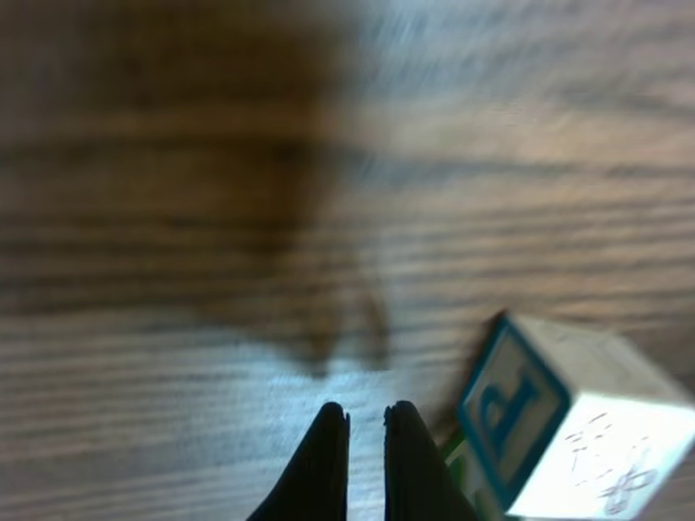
**Say the depth of the point at (663, 452).**
3.4 inches

**Check: the point at (675, 149) nearer than 2 inches to camera?**
no

**What's the depth of the point at (316, 368) in this frame?**
4.1 inches

